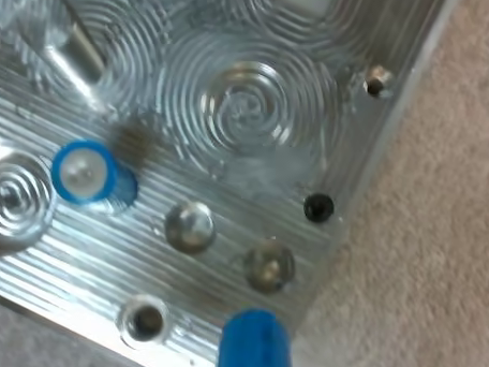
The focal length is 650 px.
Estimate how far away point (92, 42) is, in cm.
21.2
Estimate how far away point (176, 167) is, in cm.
22.8
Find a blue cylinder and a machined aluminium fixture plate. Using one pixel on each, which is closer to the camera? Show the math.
Blue cylinder: pixel (89, 176), depth ≈ 18.2 cm
Machined aluminium fixture plate: pixel (248, 96), depth ≈ 22.8 cm
Depths: 18.2 < 22.8
Closer to the camera: blue cylinder
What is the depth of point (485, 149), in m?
0.28
